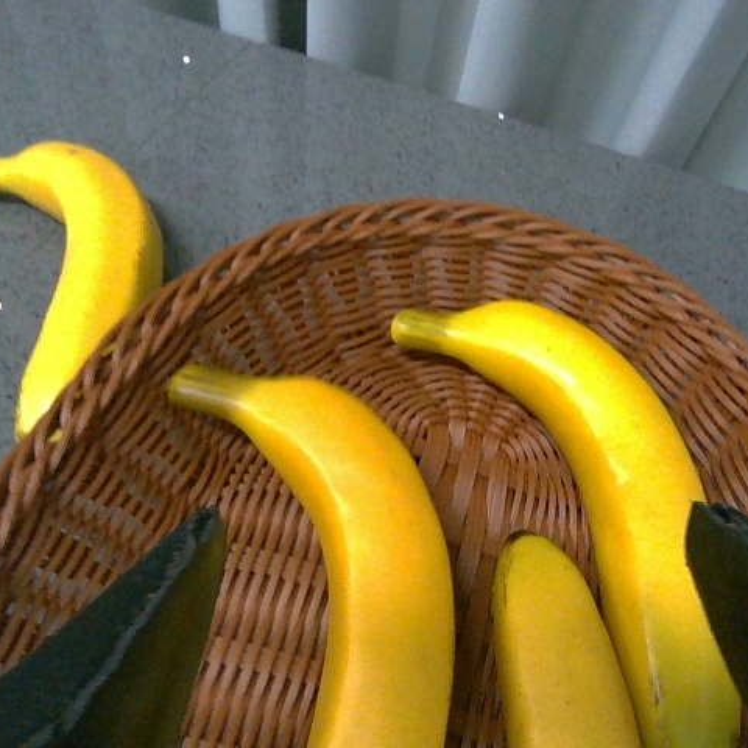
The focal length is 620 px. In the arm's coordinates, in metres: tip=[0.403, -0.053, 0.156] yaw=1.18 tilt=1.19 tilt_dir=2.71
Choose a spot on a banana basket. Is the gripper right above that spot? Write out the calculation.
Banana basket: at (354, 250)
Going straight down, the gripper lands at: (377, 662)
Error right in the image ≈ -0.014 m
Error up in the image ≈ 0.153 m
Image right, in the arm's axes = (cos(yaw), sin(yaw)) = (cos(1.18), sin(1.18)) = (0.381, 0.925)
Image up, in the arm's axes = (-sin(yaw), cos(yaw)) = (-0.925, 0.381)
Move = error right * image right + error up * image up = -0.014 * (0.381, 0.925) + 0.153 * (-0.925, 0.381) = (-0.147, 0.045) m
New position = tip + move = (0.403, -0.053) + (-0.147, 0.045) = (0.256, -0.008) m
Length of the move = sqrt((-0.147)^2 + 0.045^2) = 0.154 m
Lined up (within 0.02 m)? 0.154 >= 0.02, so no
